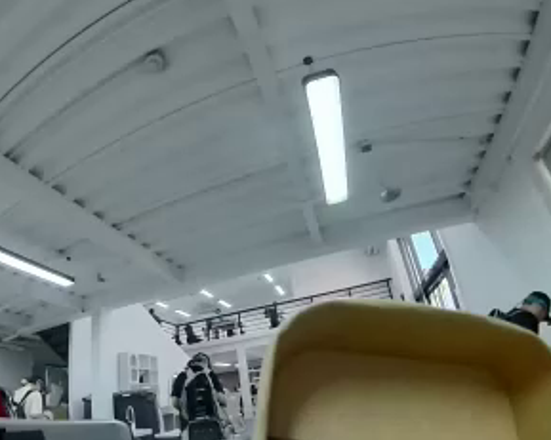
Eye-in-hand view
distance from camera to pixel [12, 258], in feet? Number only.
6.8
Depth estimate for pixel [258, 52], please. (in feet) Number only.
5.0
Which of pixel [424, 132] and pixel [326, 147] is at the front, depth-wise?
pixel [326, 147]
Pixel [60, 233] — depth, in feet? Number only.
8.1
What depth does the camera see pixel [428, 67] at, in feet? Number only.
5.8
